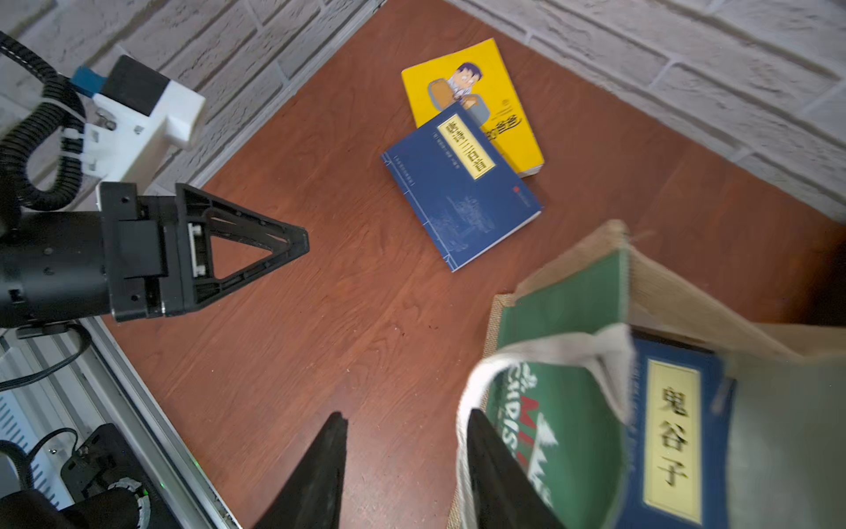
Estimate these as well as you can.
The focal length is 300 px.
How far past the fingertips, in the pointing direction, is the navy book @ (459, 191)? (in millimetres) Use a full sentence.
Moving straight along its axis, the tool tip reaches the level of the navy book @ (459, 191) after 318 millimeters.
To grab the yellow cartoon book @ (476, 91), do I steer left or right? Use a full sentence.
Relative to my fingers, the yellow cartoon book @ (476, 91) is on my right.
How much further along its pointing direction must the tool tip go to reach the level of the yellow cartoon book @ (476, 91)? (in millimetres) Use a full sentence.
The approach depth from the fingertips to the yellow cartoon book @ (476, 91) is about 424 millimeters.
How far should you strafe to line up with the navy book @ (459, 191)? (in millimetres) Use a full sentence.
The left/right gap between the gripper fingers and the navy book @ (459, 191) measures 57 millimeters to the right.
